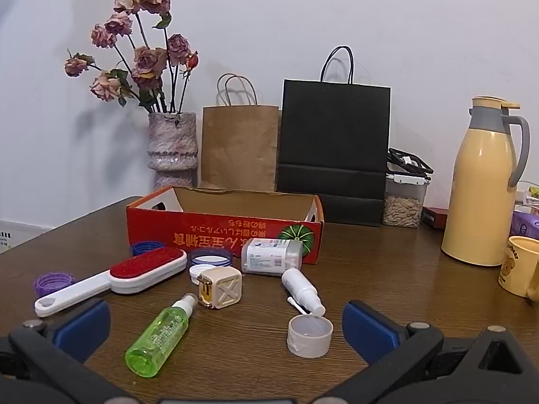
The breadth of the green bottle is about 1.2 inches.
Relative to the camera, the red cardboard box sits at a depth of 22.6 inches.
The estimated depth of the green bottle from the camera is 11.1 inches.
